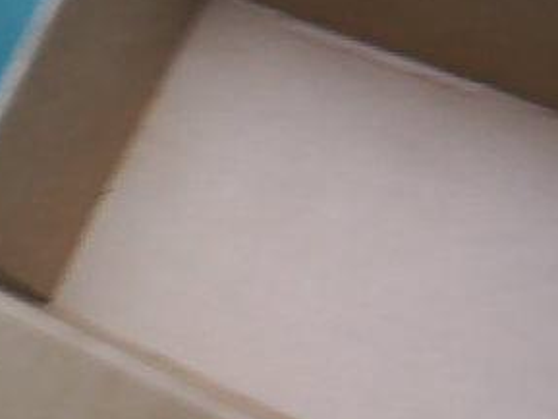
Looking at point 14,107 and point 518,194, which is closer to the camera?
point 14,107

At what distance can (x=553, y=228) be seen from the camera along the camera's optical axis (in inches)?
16.06

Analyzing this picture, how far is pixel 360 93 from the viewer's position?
0.438 metres

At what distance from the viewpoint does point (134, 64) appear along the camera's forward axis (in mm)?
407

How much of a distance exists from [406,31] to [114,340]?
184 mm

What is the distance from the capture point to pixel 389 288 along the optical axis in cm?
40.9

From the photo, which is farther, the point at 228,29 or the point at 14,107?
the point at 228,29

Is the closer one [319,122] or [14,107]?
[14,107]

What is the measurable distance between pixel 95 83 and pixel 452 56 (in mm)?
155

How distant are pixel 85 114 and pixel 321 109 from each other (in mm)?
112

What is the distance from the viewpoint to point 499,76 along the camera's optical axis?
419mm

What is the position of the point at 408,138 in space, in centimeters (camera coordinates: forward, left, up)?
(42.9, -5.7, 3.2)

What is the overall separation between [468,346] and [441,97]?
4.46 inches

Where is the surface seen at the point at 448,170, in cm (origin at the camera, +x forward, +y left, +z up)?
(42.2, -7.4, 1.7)

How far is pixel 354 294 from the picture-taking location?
40.9 cm

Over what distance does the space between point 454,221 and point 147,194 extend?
139 millimetres

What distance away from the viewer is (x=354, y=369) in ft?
1.300

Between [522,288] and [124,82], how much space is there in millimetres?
189

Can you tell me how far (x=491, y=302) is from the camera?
1.316ft

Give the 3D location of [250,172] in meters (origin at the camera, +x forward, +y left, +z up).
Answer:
(0.435, 0.013, 0.017)

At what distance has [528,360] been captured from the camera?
39.1 cm
